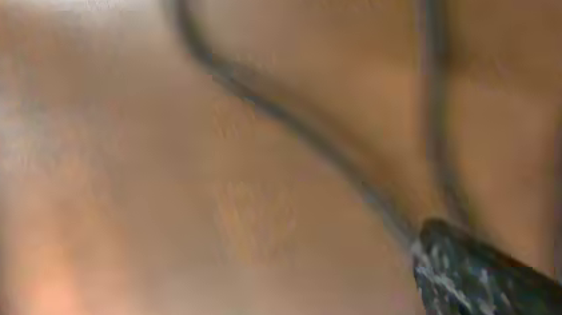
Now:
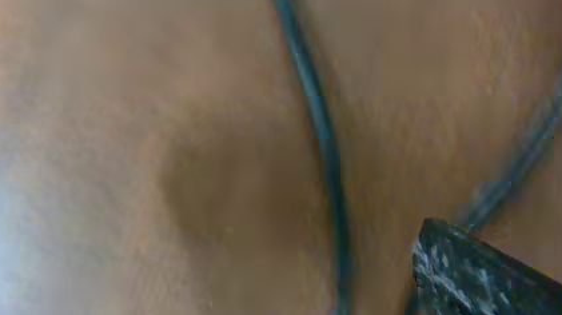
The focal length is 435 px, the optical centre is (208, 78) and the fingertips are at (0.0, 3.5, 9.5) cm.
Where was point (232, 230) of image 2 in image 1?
[301, 225]
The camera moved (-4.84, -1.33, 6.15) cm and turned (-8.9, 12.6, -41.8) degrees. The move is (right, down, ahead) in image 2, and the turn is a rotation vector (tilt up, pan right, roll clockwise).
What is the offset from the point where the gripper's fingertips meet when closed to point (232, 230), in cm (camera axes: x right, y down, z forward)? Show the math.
In image 1: (301, 225)
Lens distortion: small
Without the rotation = (301, 225) rotated by (8.9, -12.6, 41.8) degrees = (117, 149)
Shift in x = 117 - 232 = -115 px
Pixels from centre = 117 - 208 = -91 px
Depth = (focal length · move right - pixels from centre · move ahead) / shift = (435 · (-4.84) - (-91) · 6.15) / (-115) = (-2105.4 - (-559.65)) / (-115) = -1545.75 / (-115) = 13.4 cm
Right of the camera = (x - centre x) · depth / focal length = (232 - 208) · 13.4 / 435 = 0.7 cm
Down from the camera = (y - centre y) · depth / focal length = (230 - 78) · 13.4 / 435 = 4.7 cm
From the fingertips = (right, down, depth) - fingertips = (0.7, 4.7, 13.4) - (0.0, 3.5, 9.5) = (0.7, 1.2, 3.9) cm
Is that point where the fingertips would close? no
